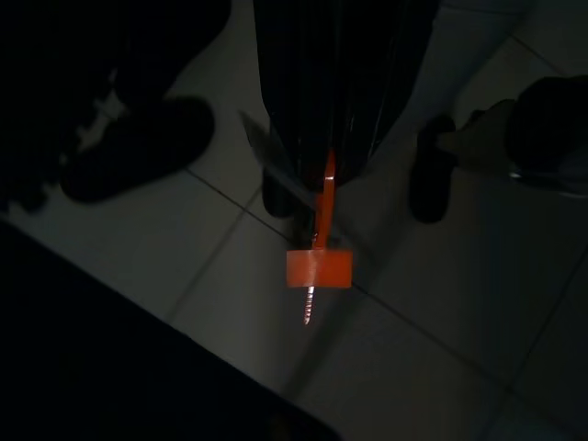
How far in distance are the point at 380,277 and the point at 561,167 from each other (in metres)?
0.394

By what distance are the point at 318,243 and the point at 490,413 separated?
783 mm

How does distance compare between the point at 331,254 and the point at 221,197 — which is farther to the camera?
the point at 221,197

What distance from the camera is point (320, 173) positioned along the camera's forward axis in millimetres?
93

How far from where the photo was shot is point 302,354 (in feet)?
2.207

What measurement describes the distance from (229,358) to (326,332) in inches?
7.26

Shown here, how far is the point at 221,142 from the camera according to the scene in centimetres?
67.8

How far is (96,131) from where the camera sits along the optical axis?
657mm

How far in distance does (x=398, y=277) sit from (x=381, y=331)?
0.349ft

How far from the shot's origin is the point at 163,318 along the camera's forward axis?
65.5cm

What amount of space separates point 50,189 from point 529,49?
0.909 m

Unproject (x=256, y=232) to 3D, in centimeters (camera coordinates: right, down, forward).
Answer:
(-6.9, 0.9, 67.4)

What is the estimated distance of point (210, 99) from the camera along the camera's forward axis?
26.83 inches

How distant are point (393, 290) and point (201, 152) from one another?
0.441m

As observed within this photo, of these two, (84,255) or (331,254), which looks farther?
(84,255)

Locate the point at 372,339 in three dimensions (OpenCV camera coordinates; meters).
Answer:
(0.146, 0.209, 0.682)

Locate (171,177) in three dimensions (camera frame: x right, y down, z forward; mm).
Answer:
(-226, -92, 668)

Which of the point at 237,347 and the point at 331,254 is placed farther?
the point at 237,347

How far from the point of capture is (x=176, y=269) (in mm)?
662

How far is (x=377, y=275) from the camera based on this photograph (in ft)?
2.250

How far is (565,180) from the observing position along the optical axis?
13.32 inches
